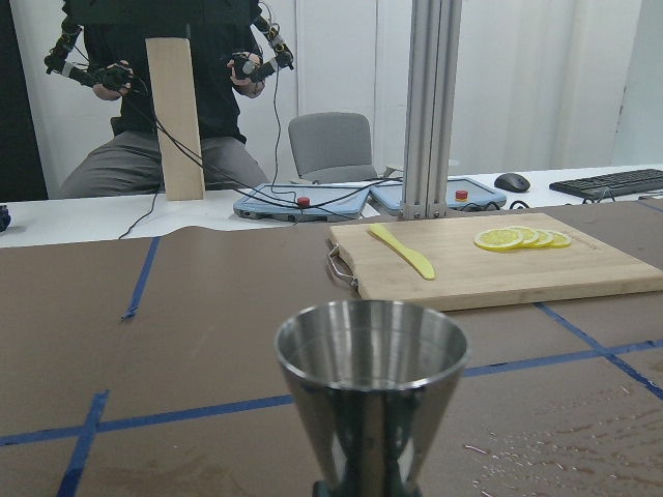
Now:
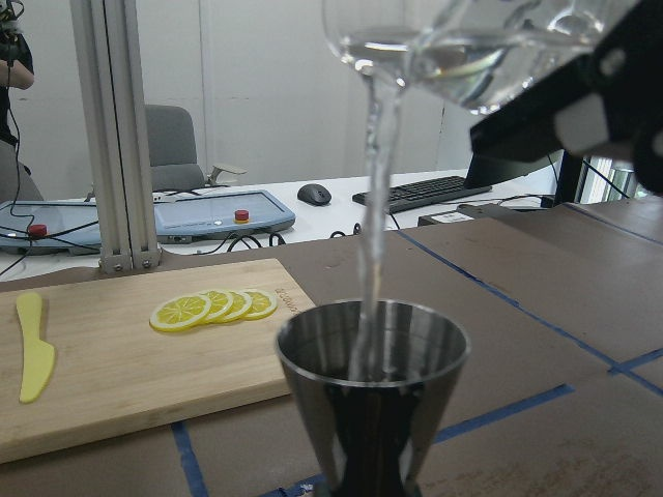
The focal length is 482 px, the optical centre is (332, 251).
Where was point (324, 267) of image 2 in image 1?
[583, 223]
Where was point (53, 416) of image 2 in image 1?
[455, 287]
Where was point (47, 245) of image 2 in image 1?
[311, 213]
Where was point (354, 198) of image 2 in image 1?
[552, 186]
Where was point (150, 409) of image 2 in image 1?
[522, 289]
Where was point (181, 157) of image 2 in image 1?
[359, 159]
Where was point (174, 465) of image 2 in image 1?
[554, 324]
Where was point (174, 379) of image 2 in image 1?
[525, 275]
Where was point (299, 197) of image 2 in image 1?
[496, 185]
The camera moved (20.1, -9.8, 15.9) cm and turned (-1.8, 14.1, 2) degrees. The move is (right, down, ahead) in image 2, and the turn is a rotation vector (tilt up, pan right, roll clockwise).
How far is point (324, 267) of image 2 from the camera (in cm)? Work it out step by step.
Same point in image 1: (583, 223)
Lens distortion: small
With the camera's turn undone = (583, 223) rotated by (1.8, -14.1, -2) degrees = (446, 205)
Disparity in x = 446 - 324 = 122 px
Pixels from centre = 446 - 332 = 114 px
Depth = (focal length * move right - pixels from centre * move ahead) / disparity = (482 * 20.1 - 114 * 15.9) / 122 = (9688.2 - 1812.6) / 122 = 7875.6 / 122 = 64.6 cm
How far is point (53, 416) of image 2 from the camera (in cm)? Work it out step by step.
Same point in image 1: (455, 287)
Lens distortion: small
With the camera's turn undone = (455, 287) rotated by (1.8, -14.1, -2) degrees = (335, 269)
Disparity in x = 335 - 53 = 282 px
Pixels from centre = 335 - 332 = 3 px
Depth = (focal length * move right - pixels from centre * move ahead) / disparity = (482 * 20.1 - 3 * 15.9) / 282 = (9688.2 - 47.7) / 282 = 9640.5 / 282 = 34.2 cm
